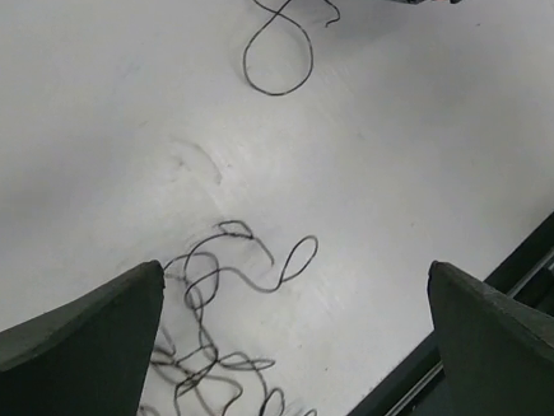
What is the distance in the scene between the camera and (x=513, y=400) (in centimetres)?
8.9

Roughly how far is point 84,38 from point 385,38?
22.5 cm

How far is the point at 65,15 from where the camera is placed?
0.331m

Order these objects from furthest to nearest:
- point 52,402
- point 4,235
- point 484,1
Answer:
point 484,1 → point 4,235 → point 52,402

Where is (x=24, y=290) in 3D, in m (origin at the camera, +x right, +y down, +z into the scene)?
(-0.160, 0.053, 0.322)

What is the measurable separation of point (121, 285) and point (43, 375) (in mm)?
40

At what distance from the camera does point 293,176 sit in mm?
377

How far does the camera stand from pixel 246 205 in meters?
0.366

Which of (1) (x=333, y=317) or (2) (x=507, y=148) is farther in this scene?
(2) (x=507, y=148)

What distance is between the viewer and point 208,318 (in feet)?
1.171

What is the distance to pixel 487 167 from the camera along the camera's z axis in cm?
42.9

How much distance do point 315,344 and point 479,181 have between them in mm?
200

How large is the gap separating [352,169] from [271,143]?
6.8 centimetres

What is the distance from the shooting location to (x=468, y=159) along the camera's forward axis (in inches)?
16.67

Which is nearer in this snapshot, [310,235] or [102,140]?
[102,140]

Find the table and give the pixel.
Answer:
(294, 271)

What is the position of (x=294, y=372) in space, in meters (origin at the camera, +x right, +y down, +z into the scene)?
(0.014, 0.124, 0.375)

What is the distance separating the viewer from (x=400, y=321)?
0.402 meters
